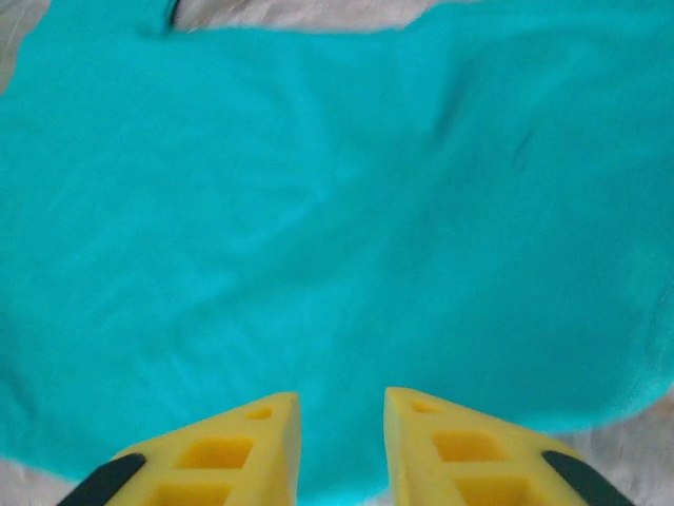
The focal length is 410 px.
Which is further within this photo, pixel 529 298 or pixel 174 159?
pixel 174 159

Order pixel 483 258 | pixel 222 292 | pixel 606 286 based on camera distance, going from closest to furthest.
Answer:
1. pixel 606 286
2. pixel 483 258
3. pixel 222 292

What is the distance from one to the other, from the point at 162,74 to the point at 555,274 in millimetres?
292

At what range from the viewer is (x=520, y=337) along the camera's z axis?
0.178 meters

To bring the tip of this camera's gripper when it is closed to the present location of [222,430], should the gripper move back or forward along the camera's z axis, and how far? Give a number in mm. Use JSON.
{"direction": "back", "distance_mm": 21}

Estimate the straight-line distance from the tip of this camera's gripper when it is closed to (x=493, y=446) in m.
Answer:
0.035

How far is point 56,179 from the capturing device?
0.353 meters

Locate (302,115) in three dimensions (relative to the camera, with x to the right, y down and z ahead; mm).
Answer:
(-21, -80, 239)

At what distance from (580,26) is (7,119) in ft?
1.580

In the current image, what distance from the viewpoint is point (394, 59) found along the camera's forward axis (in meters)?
0.217

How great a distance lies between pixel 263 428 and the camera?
2.86 inches

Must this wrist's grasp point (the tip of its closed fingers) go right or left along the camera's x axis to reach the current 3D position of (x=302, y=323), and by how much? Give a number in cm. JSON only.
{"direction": "left", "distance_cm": 2.1}

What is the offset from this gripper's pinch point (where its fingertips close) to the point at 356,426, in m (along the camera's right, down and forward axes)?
(0.008, 0.052, 0.113)

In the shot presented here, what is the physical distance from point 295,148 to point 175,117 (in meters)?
0.110

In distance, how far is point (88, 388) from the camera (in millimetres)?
304

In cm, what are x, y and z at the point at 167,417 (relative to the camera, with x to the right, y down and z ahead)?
(-10.9, 10.5, 26.2)

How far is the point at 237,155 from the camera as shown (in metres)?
0.259

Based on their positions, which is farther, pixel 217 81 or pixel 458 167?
pixel 217 81

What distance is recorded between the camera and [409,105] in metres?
0.210

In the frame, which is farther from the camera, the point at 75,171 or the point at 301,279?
the point at 75,171

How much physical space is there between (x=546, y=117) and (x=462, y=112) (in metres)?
0.037

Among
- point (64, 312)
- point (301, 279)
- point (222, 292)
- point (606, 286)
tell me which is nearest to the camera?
point (606, 286)

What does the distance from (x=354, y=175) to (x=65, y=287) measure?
26.5cm

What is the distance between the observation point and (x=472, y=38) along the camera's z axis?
19.8 centimetres

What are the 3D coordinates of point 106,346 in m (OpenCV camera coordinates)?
(-0.170, 0.068, 0.300)

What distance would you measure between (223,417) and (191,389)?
0.201 meters

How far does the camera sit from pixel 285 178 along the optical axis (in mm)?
240
